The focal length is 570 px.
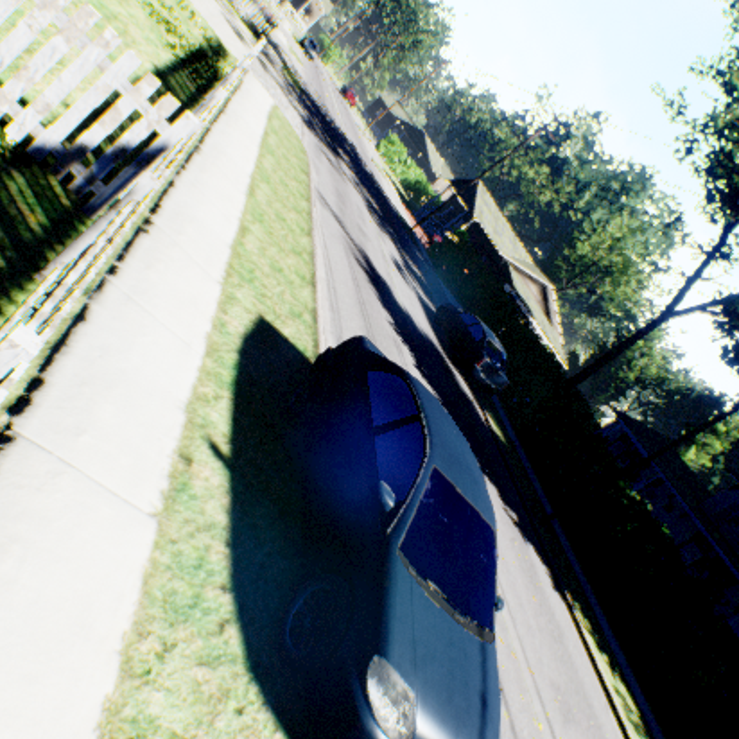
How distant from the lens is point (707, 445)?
200 feet

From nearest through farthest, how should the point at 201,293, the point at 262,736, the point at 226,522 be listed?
the point at 262,736 < the point at 226,522 < the point at 201,293

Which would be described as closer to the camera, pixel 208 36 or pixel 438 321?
pixel 208 36

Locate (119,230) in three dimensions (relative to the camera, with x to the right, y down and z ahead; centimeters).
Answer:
(-160, -90, 381)

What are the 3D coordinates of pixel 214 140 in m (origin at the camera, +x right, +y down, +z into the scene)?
(-2.99, -4.46, 11.36)

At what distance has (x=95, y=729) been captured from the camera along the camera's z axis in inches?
118

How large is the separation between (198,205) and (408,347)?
26.5ft

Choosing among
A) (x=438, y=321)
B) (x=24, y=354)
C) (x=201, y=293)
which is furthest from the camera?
(x=438, y=321)

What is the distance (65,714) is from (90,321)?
9.83 feet

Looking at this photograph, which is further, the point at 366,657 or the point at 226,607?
the point at 226,607

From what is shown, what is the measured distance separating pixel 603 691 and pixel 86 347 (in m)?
11.9

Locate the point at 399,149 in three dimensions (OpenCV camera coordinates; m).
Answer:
(3.65, -25.92, 67.35)

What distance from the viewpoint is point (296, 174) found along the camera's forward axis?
16.4 m

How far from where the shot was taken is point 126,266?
590 centimetres

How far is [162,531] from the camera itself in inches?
164

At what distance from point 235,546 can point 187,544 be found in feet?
1.69

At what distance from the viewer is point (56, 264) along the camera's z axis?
4796mm

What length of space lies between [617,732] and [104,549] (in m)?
11.1

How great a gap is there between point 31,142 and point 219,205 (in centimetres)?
350

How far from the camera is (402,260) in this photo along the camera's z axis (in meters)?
25.8

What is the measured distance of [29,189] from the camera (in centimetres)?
551

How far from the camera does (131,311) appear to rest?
18.1 ft

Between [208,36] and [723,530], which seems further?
[723,530]
